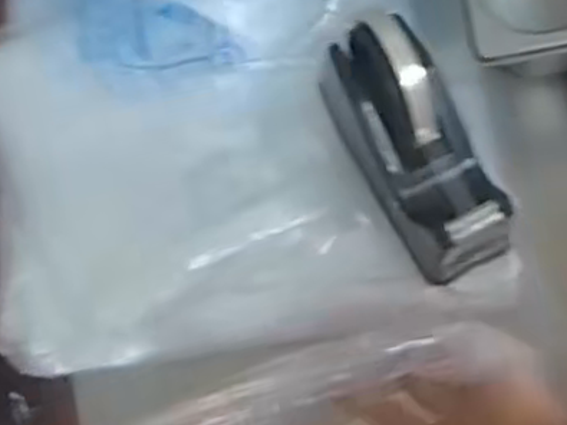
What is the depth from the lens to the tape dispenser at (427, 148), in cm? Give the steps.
Edge pixels: (348, 29), (479, 266)
Physical size across the view ≈ 16.1 cm
Size in pixels = √((479 - 348)² + (266 - 29)²) = 271 px
Focal length ≈ 980 px
Distance = focal length × physical size / size in pixels = 980 × 16.1 / 271 = 58.2 cm
